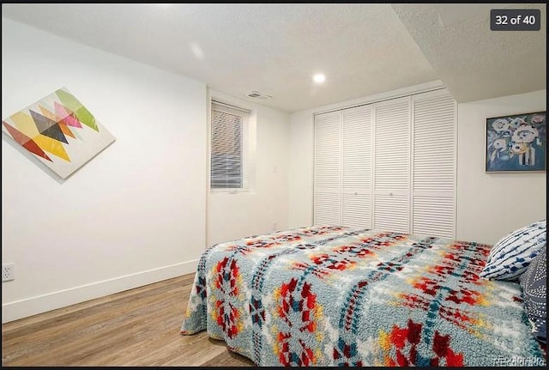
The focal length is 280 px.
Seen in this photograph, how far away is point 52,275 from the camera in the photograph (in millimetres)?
2361

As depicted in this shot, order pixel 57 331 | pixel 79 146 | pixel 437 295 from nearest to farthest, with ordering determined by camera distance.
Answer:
pixel 437 295
pixel 57 331
pixel 79 146

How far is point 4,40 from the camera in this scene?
211 centimetres

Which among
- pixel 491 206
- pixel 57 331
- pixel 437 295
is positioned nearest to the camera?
pixel 437 295

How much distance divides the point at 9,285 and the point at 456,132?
177 inches

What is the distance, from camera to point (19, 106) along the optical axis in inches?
86.0

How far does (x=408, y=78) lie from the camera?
3.20 metres

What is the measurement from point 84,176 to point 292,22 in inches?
88.2

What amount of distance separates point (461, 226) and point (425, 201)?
1.52 feet

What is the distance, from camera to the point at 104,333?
1.96 metres

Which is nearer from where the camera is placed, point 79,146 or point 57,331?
point 57,331

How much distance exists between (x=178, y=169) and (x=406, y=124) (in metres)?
2.89

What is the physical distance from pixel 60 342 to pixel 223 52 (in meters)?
2.59

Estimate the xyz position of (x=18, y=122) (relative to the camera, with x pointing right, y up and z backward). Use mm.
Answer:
(-2007, 491, -2172)

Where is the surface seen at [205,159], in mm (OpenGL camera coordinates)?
(-874, 326, -3506)

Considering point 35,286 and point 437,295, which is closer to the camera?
point 437,295

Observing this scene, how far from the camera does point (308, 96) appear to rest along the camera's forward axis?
12.7 ft

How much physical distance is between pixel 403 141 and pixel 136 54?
3219mm

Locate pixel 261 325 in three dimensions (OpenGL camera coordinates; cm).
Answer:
(-7, -78, -154)

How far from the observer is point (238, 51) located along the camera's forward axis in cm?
257

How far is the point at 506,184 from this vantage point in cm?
289

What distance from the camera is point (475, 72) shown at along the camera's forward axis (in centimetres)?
220
